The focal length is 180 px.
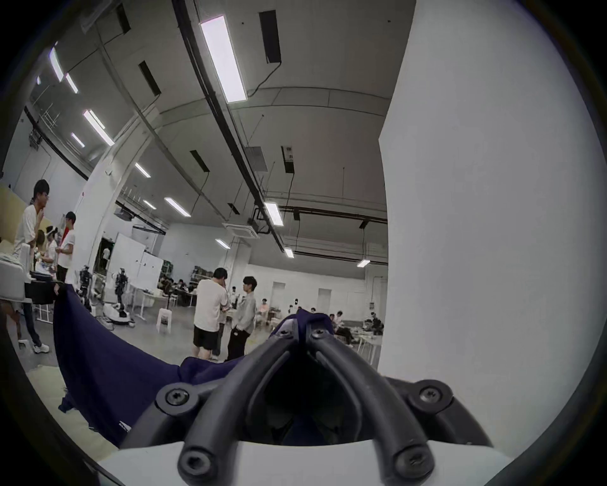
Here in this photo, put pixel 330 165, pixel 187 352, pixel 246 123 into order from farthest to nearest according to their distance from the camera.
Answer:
1. pixel 330 165
2. pixel 246 123
3. pixel 187 352

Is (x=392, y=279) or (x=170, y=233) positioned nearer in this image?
(x=392, y=279)

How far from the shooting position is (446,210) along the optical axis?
1.920ft

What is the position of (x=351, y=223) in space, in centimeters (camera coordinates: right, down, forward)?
(230.9, -96.3, 852.8)

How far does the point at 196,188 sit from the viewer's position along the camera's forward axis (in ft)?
17.003

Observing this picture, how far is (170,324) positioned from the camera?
3.192 meters

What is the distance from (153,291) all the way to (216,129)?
486.4 cm

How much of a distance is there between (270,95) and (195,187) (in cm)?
380.5

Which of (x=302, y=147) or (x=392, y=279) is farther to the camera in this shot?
(x=302, y=147)

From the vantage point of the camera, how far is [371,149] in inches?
168.10

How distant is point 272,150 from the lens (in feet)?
15.886

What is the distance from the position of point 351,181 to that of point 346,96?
2.977m

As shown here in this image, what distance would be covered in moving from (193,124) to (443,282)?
20.091 feet

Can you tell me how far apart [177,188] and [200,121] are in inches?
173.78

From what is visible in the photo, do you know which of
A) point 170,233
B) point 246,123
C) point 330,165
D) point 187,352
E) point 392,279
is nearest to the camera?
point 392,279

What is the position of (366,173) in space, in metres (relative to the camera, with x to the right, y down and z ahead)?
(1.985, -2.198, 5.160)

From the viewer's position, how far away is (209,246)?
368.14 inches

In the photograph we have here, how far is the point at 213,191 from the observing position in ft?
23.438

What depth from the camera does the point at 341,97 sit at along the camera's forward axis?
3004mm

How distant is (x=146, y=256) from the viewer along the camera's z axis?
4.183 meters

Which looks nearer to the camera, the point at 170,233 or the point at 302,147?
the point at 302,147

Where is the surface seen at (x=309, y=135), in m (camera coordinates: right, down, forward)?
(0.143, -2.848, 4.193)

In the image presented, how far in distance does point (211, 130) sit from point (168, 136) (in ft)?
5.828
